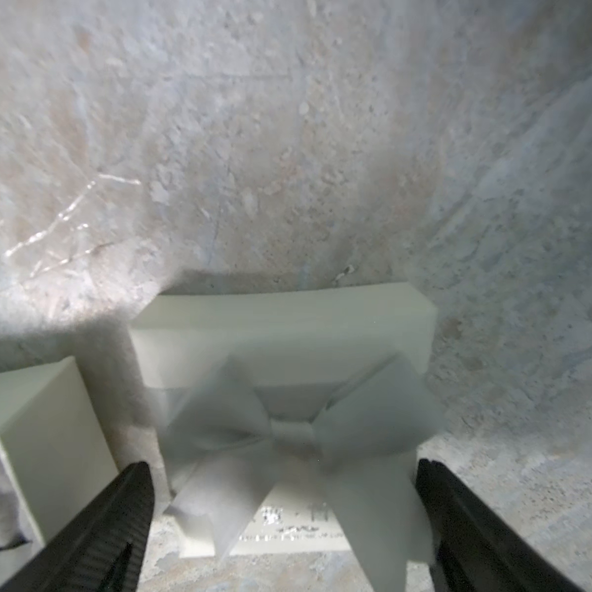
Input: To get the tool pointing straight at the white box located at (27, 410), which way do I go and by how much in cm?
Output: Left: 6.3 cm, up: 2.7 cm.
